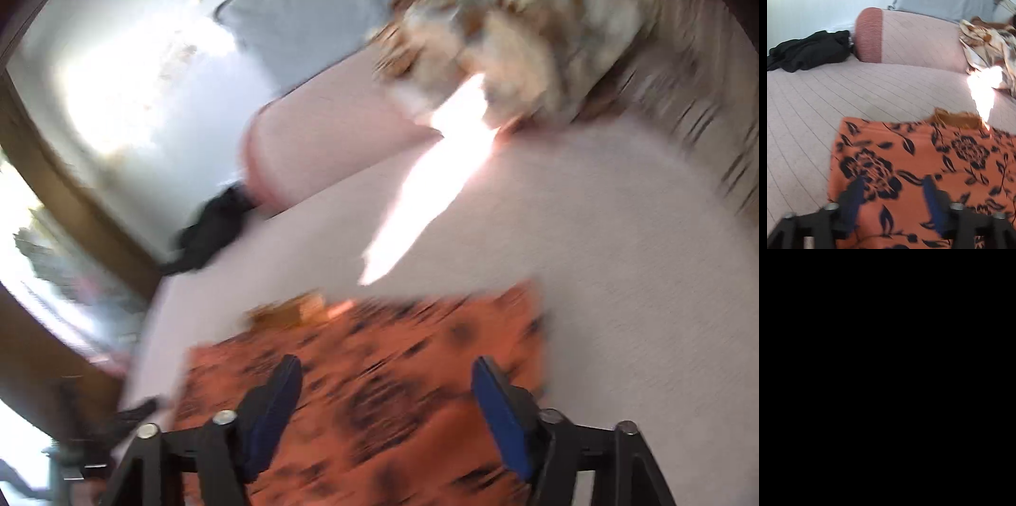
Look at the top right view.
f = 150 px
Along the camera's viewing axis, the pink quilted bed at (784,130) is 9.4 inches out.
The depth of the point at (805,96) exceeds that of the point at (781,153) by 4.5 inches.
The point at (865,40) is at a depth of 19.7 inches.
The distance from the camera to the point at (903,136) is 8.7 inches.
The distance between the camera and the point at (863,230) comes out to 4.8 inches.
From the viewpoint of this photo, the point at (846,49) is 17.4 inches away.
As the crow flies, the point at (863,230) to the pink quilted bed at (784,130) is 9.4 inches.
